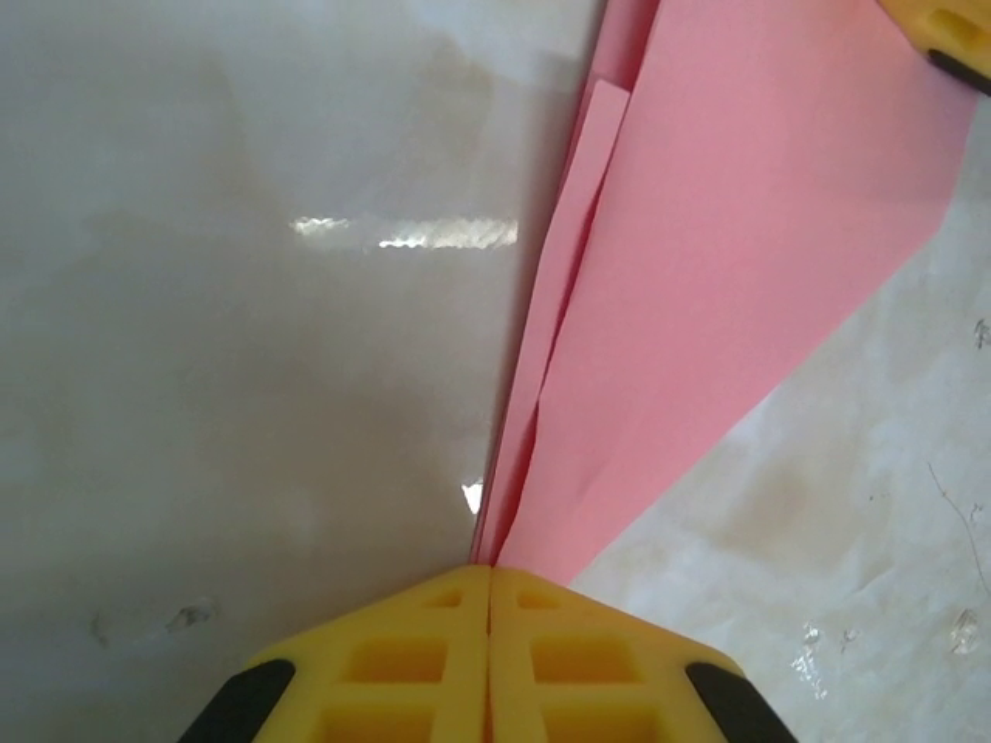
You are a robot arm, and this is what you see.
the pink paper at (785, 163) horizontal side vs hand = right
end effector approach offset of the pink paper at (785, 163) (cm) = 4
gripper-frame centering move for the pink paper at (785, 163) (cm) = 5 to the right; 6 up
